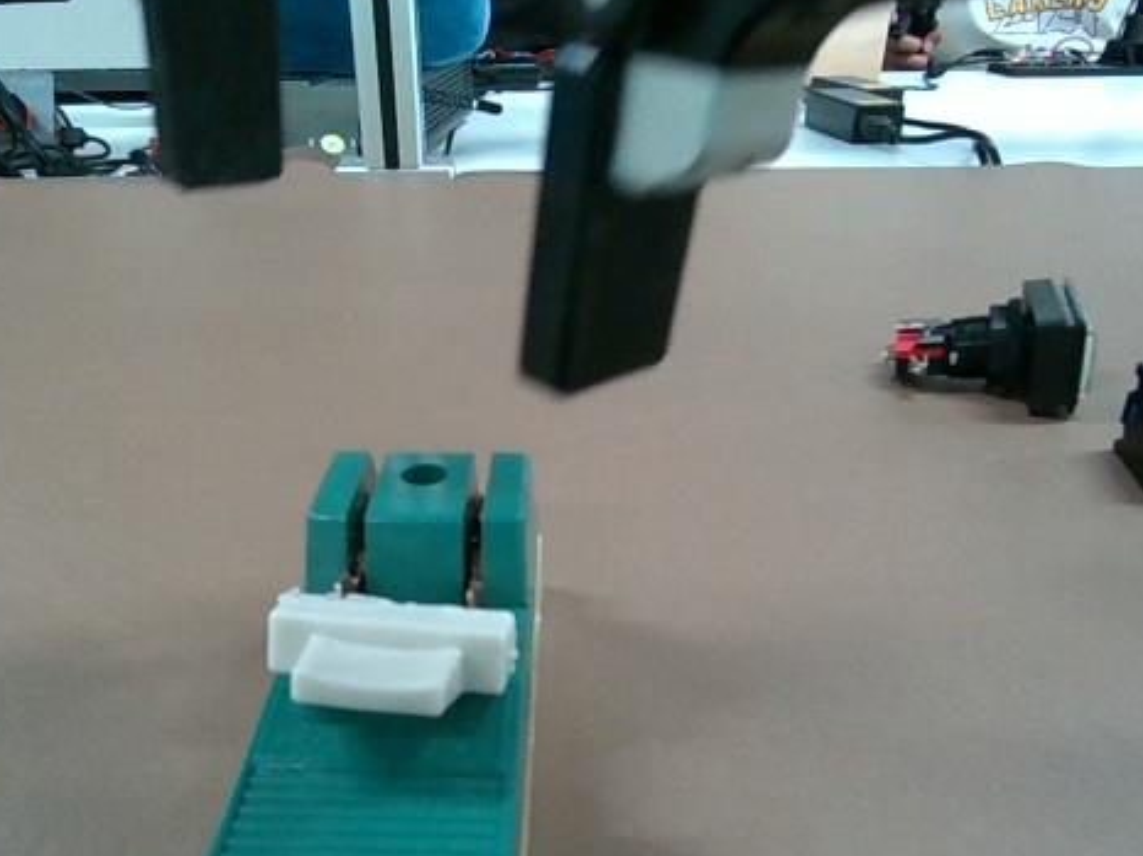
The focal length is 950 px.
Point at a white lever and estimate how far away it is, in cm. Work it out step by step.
Location: (393, 653)
Endpoints: (268, 643), (512, 668)
Size in pixels = √((512 − 268)² + (668 − 643)²) = 245 px
True size ≈ 3.8 cm
Distance from the camera = focal length × true size / size in pixels = 950 × 3.8 / 245 = 14.7 cm
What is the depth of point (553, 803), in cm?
17.8
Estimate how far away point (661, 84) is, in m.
0.130
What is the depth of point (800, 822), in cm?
17.3
